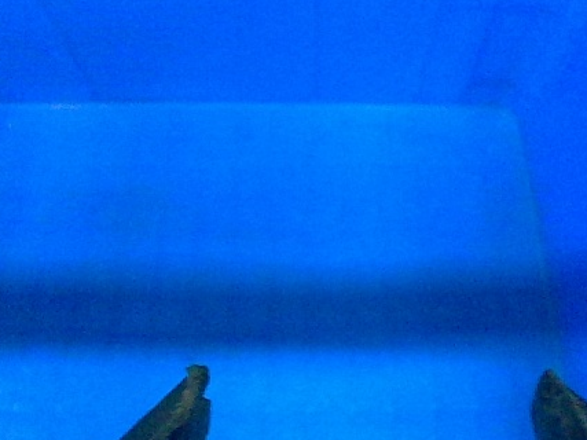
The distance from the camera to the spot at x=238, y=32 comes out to 31.4 centimeters.
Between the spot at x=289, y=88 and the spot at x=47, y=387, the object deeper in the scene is the spot at x=289, y=88.
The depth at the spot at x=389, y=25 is 30.6 centimeters.
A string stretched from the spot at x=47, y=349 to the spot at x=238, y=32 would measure 20.3 centimeters.
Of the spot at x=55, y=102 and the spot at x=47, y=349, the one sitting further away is the spot at x=55, y=102.
